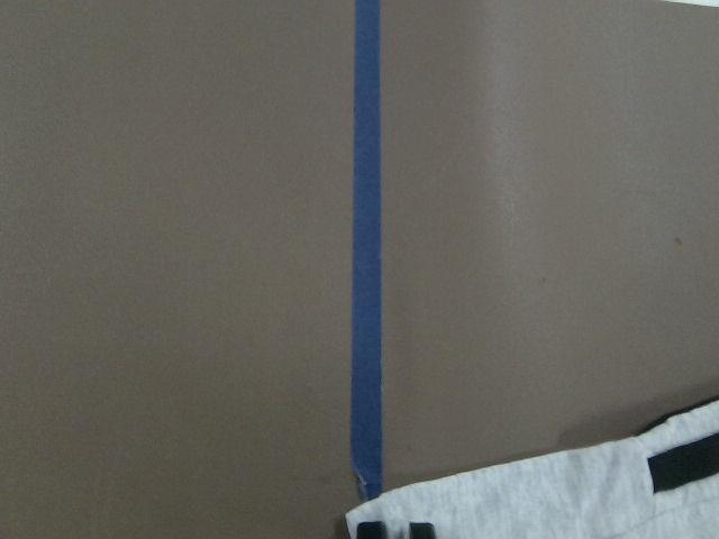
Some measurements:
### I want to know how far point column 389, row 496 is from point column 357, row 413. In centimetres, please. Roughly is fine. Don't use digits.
three centimetres

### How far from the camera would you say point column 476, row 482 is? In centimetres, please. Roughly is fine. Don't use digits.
sixteen centimetres

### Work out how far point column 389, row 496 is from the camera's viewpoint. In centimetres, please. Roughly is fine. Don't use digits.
sixteen centimetres

